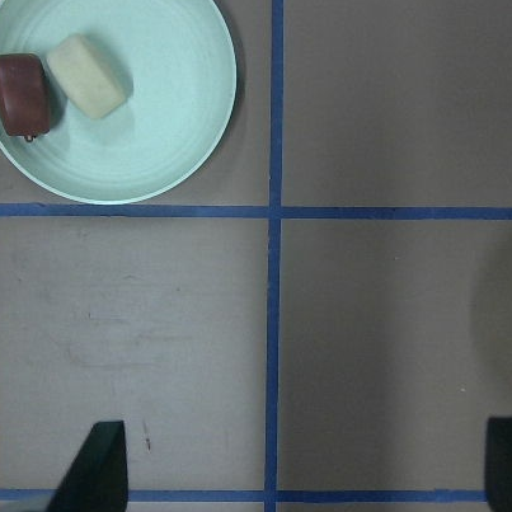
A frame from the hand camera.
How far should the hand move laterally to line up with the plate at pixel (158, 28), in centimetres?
left by 9.2 centimetres
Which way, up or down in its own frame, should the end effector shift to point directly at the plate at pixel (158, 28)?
up
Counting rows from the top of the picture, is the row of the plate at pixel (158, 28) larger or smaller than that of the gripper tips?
smaller
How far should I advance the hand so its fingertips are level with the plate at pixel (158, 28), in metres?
approximately 0.335 metres
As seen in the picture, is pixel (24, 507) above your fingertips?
no
